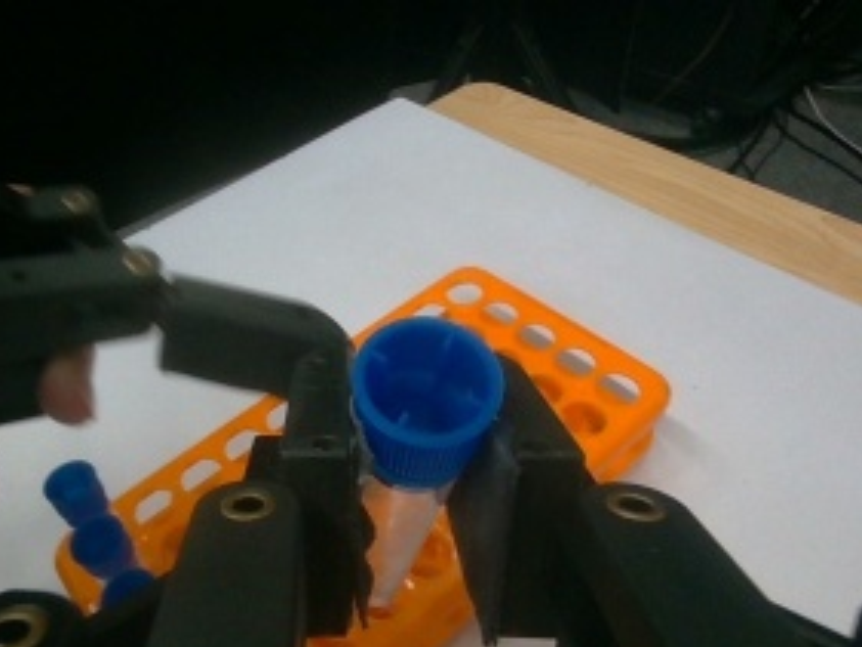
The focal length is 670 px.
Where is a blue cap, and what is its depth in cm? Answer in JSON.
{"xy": [424, 372], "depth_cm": 9.0}
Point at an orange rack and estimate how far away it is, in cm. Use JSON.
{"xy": [605, 390], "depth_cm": 28.6}
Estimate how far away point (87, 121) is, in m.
0.863
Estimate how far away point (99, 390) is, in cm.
39.2
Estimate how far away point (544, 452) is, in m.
0.074
